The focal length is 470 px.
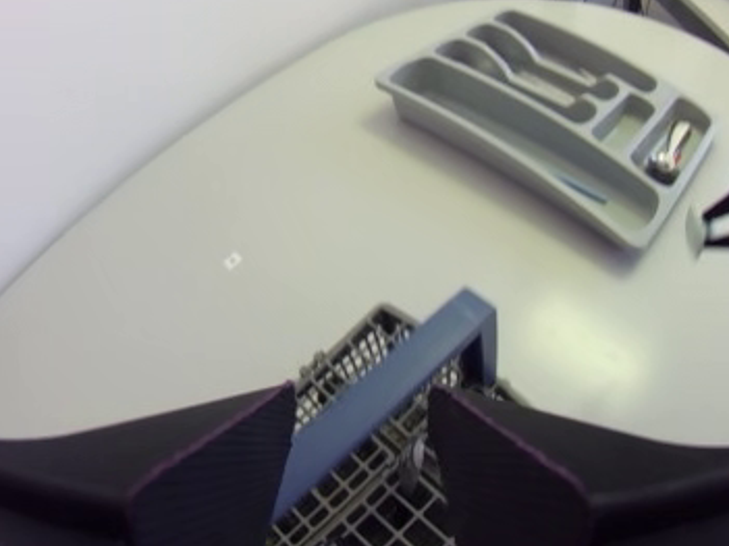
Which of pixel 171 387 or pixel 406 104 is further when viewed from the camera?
pixel 406 104

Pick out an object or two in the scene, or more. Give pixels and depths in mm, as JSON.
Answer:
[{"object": "tray", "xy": [549, 92], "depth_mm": 548}]

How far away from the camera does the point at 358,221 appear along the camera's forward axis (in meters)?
0.48

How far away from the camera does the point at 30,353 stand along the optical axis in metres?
0.46

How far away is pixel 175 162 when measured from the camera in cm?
60.2

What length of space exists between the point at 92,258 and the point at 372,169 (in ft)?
1.21

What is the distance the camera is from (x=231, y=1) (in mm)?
583

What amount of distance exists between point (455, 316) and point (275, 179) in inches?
16.41

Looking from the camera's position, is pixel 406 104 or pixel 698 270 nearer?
pixel 698 270

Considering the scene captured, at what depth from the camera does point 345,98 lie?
0.61 meters

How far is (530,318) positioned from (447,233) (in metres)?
0.12

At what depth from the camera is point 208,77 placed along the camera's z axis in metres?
0.63

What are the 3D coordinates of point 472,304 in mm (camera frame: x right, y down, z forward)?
(41, 12, 174)

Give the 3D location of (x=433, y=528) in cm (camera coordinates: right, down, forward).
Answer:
(3.4, 12.5, 20.5)

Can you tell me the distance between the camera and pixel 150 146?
2.047 feet

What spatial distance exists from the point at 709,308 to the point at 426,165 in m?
0.34

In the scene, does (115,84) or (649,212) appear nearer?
(649,212)

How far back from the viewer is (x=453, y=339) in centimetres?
16.4
